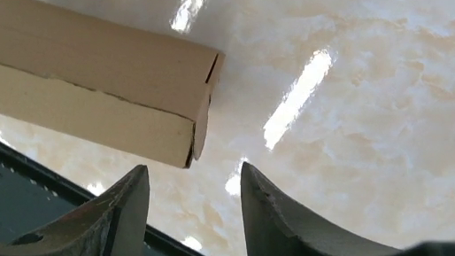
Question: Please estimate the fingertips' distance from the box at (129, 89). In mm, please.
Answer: It measures 71 mm.

